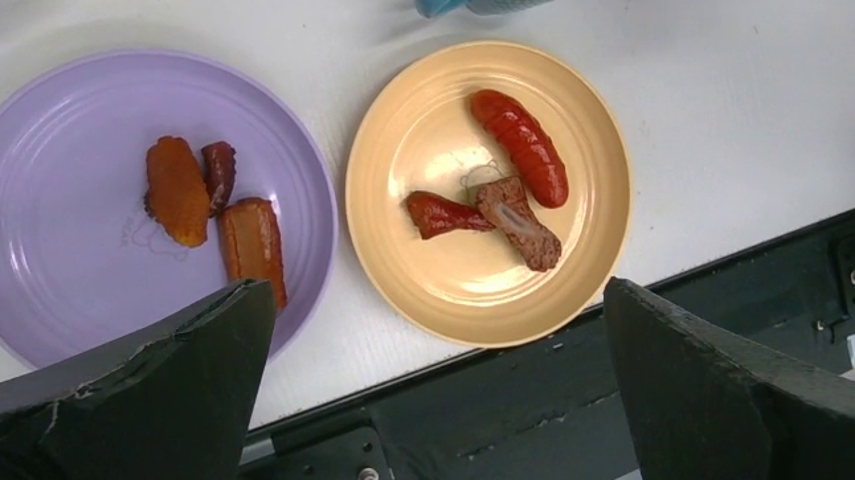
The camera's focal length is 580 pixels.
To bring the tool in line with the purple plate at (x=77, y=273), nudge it left.
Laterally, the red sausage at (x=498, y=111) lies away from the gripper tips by 3.6 cm right.
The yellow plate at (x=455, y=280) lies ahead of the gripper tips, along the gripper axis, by 13.7 cm.
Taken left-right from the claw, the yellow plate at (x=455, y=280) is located 0.9 cm right.
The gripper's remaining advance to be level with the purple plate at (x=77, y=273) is 10.3 cm.
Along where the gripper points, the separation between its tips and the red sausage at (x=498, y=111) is 21.1 cm.
